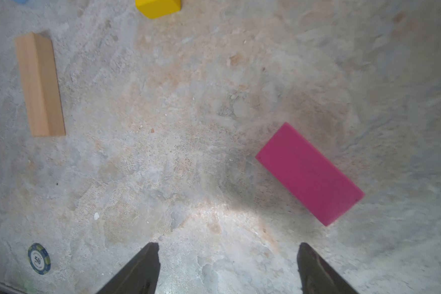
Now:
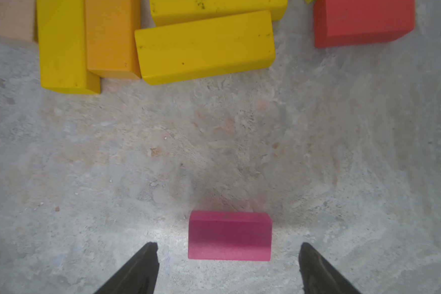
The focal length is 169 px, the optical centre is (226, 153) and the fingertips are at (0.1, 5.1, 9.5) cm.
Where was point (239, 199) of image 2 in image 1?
[337, 103]
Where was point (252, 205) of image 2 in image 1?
[357, 109]
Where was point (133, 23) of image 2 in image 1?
out of view
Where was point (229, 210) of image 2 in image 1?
[323, 119]
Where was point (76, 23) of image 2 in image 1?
out of view
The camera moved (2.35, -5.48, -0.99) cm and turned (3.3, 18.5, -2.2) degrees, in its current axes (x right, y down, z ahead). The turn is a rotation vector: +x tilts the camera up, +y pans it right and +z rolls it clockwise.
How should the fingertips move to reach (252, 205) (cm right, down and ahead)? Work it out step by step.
Match in image 1: (357, 109)
Lens distortion: small
With the camera's turn undone = (357, 109) rotated by (-3.3, -18.5, 2.2) degrees = (285, 129)
Parallax in y = 129 − 205 = -76 px
Pixels from centre = 129 − 153 = -24 px
Depth = (focal length × move down − pixels from centre × move ahead) / parallax = (169 × (-5.48) − (-24) × (-0.99)) / (-76) = (-926.12 − 23.76) / (-76) = -949.88 / (-76) = 12.5 cm
Right of the camera ≈ 1.9 cm
Down from the camera ≈ 3.6 cm
Offset = (right, down, depth) − fingertips = (1.9, 3.6, 12.5) − (0.1, 5.1, 9.5) = (1.8, -1.5, 3.0) cm
If I closed now, would that point be between the fingertips? no
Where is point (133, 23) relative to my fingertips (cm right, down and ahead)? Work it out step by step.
Match in image 1: out of view, so can't triangulate
Depth by eye ≈ 11.1 cm
Right of the camera ≈ -6.1 cm
Down from the camera ≈ -8.0 cm
Offset = (right, down, depth) − fingertips = (-6.1, -8.0, 11.1) − (0.1, 5.1, 9.5) = (-6.2, -13.1, 1.6) cm
If I closed now, would that point be between the fingertips? no
